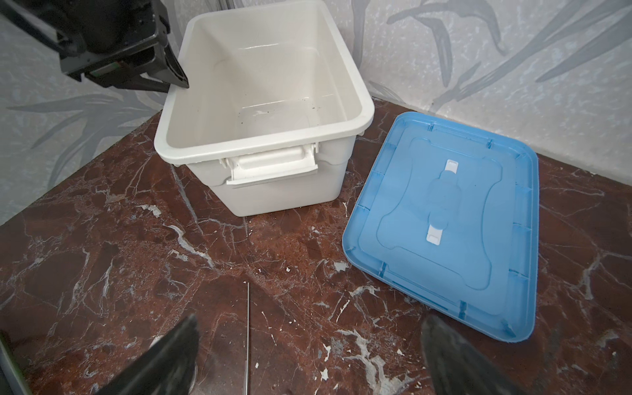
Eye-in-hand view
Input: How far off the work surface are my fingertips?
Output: 22.4 centimeters
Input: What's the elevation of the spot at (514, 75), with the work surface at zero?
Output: 8.7 centimeters
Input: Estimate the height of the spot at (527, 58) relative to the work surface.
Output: 11.4 centimeters
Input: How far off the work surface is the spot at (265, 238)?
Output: 0.0 centimeters
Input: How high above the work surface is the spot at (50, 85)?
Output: 10.9 centimeters
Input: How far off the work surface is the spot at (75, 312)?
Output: 0.0 centimeters
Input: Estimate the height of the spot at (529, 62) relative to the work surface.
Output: 10.8 centimeters
